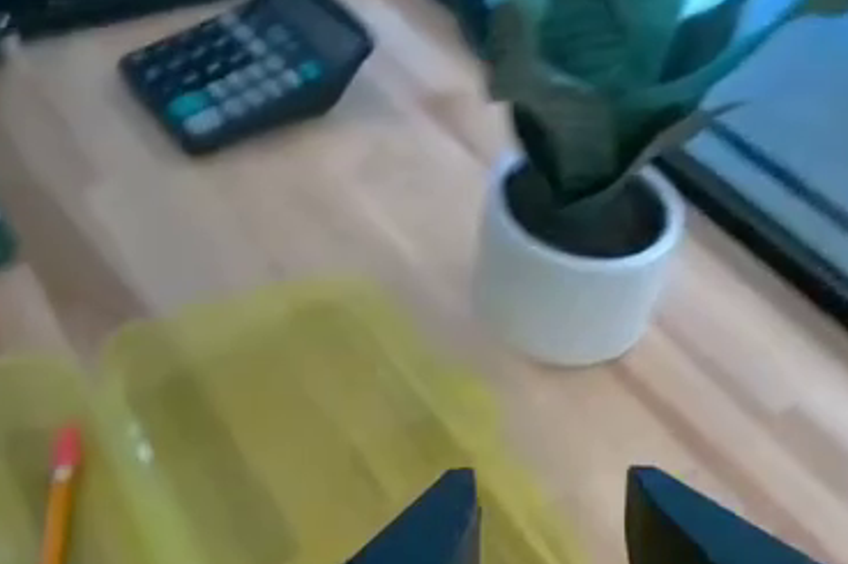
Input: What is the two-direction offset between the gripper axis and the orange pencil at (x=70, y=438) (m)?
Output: Left: 0.196 metres, then down: 0.087 metres
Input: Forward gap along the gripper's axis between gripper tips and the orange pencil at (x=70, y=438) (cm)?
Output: 20.1 centimetres
